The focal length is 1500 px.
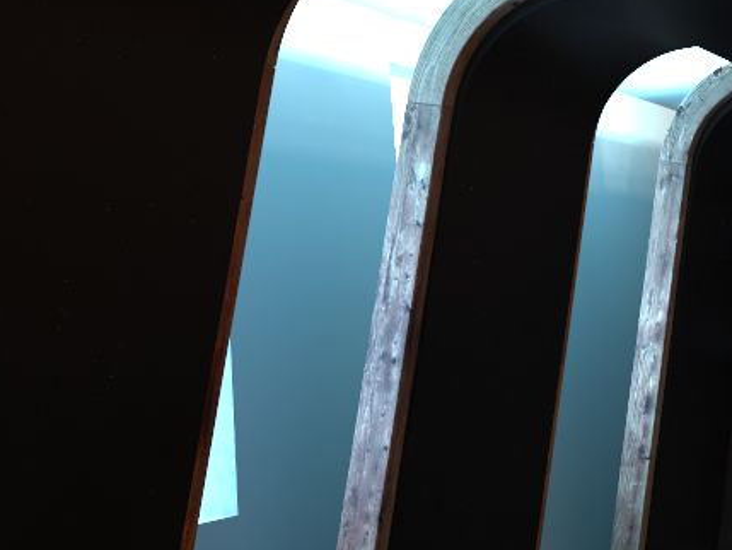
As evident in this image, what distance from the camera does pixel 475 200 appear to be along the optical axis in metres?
6.76

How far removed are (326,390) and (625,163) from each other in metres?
4.83

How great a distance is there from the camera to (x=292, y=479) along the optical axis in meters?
7.35

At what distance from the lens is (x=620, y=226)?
11.5 metres

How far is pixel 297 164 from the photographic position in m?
7.61

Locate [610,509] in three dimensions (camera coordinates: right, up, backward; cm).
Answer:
(167, -157, -1063)

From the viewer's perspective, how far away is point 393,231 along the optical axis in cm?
652

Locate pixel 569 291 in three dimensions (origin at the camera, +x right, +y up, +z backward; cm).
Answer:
(104, -9, -785)

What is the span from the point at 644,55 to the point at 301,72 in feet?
5.77

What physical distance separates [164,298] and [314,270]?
2706 mm

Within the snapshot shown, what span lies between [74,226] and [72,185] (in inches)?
4.8

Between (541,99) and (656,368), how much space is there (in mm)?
2787

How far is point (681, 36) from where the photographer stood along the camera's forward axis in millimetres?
7241

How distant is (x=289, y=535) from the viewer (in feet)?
23.9

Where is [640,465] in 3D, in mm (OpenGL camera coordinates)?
(1674, -1143, -9409)

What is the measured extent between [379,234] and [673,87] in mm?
4461

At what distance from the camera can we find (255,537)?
23.2 feet

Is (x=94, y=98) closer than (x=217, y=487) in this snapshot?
Yes

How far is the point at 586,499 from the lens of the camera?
10.3 metres
